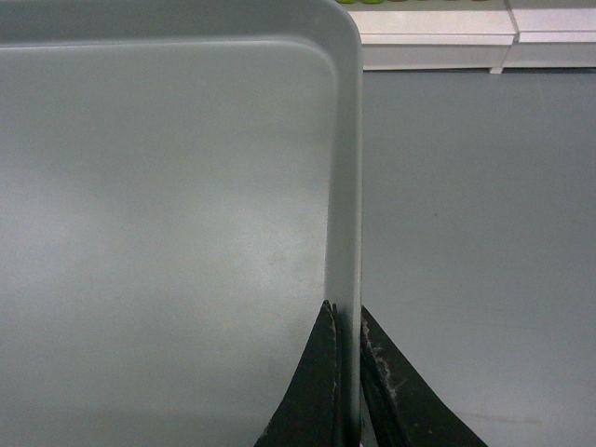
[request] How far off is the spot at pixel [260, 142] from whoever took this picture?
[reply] 12.7 cm
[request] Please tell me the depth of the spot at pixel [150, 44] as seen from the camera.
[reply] 15.1 cm
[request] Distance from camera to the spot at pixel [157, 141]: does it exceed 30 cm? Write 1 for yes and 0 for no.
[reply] 0
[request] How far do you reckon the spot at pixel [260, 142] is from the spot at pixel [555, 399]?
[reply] 101.6 cm
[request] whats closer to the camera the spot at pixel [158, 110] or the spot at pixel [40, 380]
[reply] the spot at pixel [40, 380]
